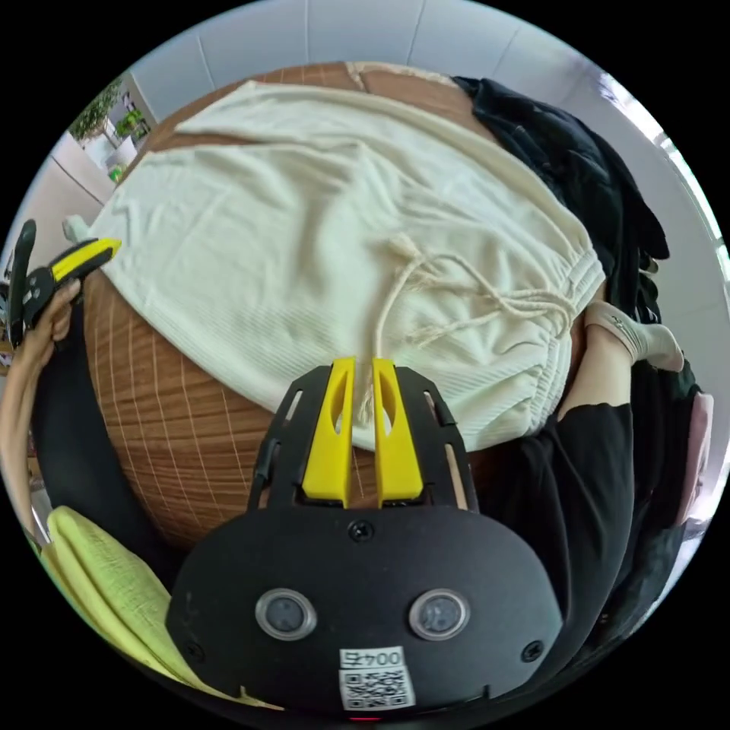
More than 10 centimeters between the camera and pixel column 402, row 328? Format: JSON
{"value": true}
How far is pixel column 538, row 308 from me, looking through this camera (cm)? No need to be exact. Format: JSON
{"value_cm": 20}
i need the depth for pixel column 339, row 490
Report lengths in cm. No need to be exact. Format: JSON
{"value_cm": 6}
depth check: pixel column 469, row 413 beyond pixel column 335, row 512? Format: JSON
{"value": true}
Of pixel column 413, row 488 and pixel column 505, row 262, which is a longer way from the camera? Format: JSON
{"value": "pixel column 505, row 262"}
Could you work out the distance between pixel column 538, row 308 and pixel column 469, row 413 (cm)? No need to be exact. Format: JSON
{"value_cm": 16}
